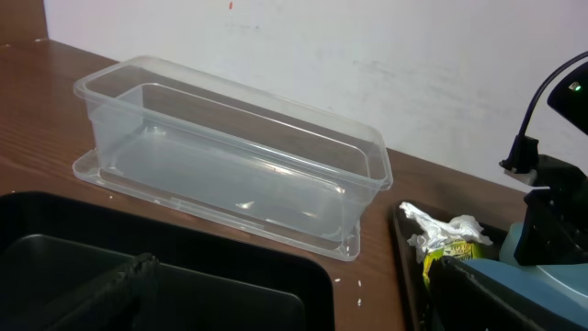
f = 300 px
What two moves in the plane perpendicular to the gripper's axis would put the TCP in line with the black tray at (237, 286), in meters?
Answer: Left by 0.052 m / down by 0.139 m.
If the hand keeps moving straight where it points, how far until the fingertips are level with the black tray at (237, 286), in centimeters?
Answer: Around 11.9 cm.
